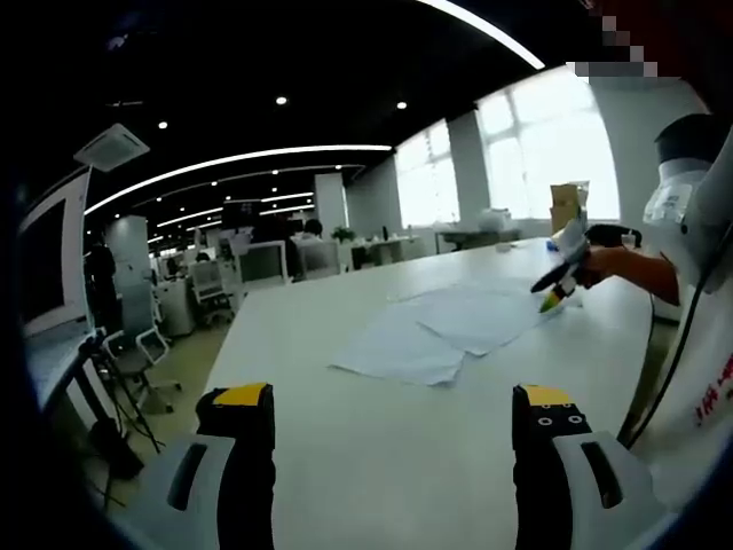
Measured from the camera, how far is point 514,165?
8.052 feet

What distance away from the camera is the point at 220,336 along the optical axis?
2.414 m

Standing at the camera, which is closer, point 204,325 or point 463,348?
point 463,348

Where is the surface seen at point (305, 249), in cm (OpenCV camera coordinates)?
(-88.6, -28.0, 245.0)

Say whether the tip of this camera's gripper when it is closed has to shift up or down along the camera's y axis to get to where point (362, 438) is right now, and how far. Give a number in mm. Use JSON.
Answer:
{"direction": "down", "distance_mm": 115}

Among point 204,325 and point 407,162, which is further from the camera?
point 407,162

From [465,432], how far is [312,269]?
2.511m

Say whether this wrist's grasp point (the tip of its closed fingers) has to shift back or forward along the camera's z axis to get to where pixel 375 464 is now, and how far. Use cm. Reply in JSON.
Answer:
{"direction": "forward", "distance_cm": 4.5}

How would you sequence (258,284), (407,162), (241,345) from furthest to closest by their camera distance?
1. (407,162)
2. (258,284)
3. (241,345)

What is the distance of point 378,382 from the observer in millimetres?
305

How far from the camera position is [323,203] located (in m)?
5.755

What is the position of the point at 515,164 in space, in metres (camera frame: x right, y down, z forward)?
(1.557, -1.360, 2.435)

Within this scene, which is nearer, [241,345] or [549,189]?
[241,345]

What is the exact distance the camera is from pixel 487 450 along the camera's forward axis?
0.164 m

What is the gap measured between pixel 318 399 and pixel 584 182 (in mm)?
2103

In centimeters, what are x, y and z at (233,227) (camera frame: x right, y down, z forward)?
(-192.4, -59.5, 249.6)

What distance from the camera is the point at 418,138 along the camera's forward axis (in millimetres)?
3970

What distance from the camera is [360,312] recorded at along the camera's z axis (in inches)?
23.42

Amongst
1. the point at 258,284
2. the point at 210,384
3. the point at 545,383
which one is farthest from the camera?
the point at 258,284

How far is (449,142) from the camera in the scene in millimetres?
3281

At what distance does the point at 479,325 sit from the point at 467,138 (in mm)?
3390

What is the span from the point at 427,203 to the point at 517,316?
4.054 metres

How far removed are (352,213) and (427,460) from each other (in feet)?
23.327

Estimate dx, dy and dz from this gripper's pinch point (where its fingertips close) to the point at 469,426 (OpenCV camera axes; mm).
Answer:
(84, 103, 77)

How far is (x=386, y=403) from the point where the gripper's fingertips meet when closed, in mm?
167

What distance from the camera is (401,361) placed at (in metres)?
0.349

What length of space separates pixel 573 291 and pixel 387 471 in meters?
0.456
